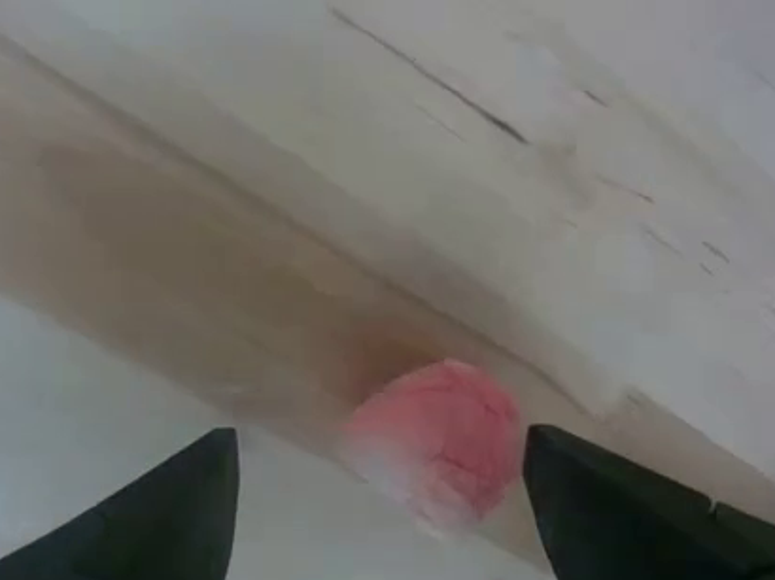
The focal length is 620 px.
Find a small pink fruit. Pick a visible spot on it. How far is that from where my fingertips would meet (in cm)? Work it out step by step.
Where the fingertips would meet: at (385, 449), depth ~ 10.9 cm
Small pink fruit: at (439, 439), depth ~ 10.0 cm
Forward = object depth - fingertip depth = 10.0 - 10.9 = -0.9 cm
Right of the fingertips ~ 0.8 cm
Down from the fingertips ~ -0.3 cm
Total distance = sqrt(forward**2 + right**2 + down**2) = sqrt((-0.9)**2 + 0.8**2 + (-0.3)**2) = 1.2 cm
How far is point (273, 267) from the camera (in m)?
0.102
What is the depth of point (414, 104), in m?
0.096
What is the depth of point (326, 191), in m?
0.099
